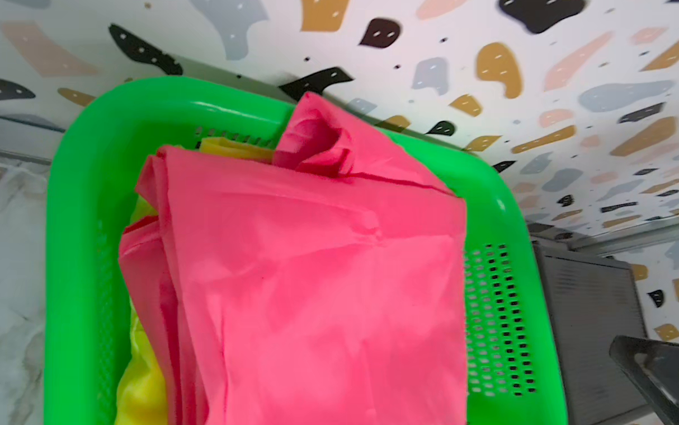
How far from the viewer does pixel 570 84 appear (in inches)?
11.06

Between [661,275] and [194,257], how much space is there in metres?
0.720

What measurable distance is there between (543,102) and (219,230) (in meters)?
0.255

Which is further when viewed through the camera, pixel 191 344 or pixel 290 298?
pixel 290 298

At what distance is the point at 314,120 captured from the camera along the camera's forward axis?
223 millimetres

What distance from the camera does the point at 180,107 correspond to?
18.1cm

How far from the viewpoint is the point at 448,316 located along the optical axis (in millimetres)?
292

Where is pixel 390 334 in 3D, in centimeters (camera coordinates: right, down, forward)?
(3.2, 7.5, 24.3)

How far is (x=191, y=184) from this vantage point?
16.5 cm

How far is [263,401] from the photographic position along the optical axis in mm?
170

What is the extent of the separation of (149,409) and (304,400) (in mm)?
79

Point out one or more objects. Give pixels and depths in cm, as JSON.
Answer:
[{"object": "yellow sheet", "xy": [138, 402], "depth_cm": 17.5}]

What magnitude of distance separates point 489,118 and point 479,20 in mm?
104

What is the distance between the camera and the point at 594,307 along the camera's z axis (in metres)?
0.475

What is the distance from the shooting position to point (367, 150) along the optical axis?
0.237 m

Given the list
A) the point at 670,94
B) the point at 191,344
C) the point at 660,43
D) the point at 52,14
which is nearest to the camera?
the point at 191,344

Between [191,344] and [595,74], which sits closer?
[191,344]

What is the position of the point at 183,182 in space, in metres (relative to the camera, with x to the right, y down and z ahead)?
(-0.070, -0.012, 0.163)
